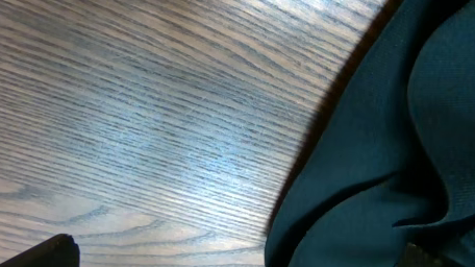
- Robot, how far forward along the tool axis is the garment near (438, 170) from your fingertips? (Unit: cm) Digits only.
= 6.7
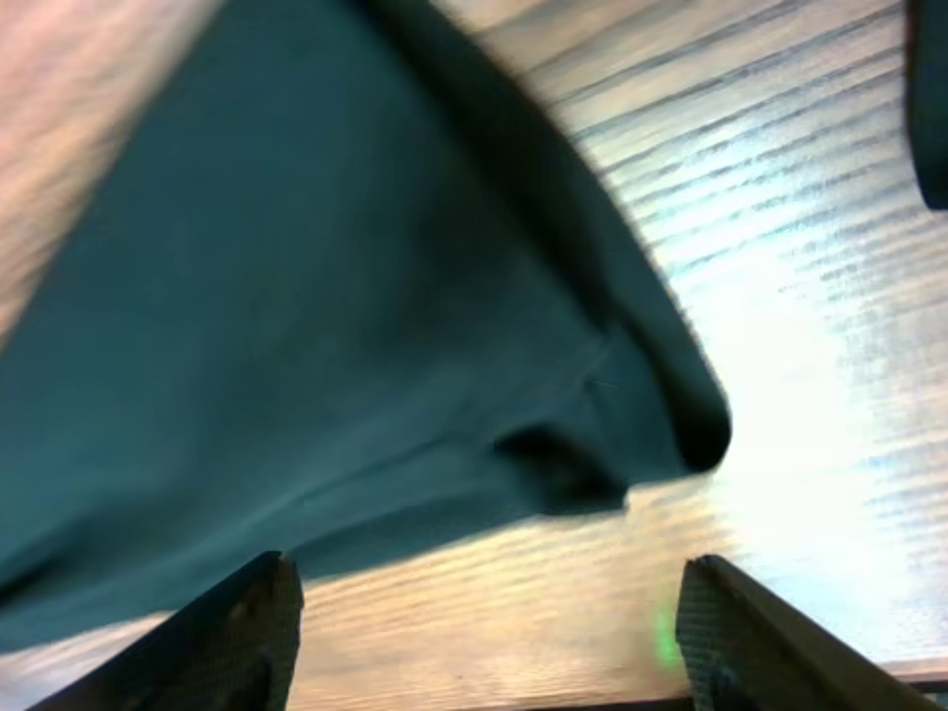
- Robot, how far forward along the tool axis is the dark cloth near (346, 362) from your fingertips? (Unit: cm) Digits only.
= 8.8
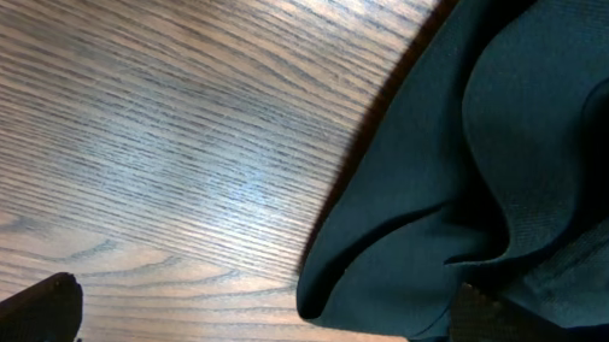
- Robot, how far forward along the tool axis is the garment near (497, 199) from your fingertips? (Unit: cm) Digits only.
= 7.2
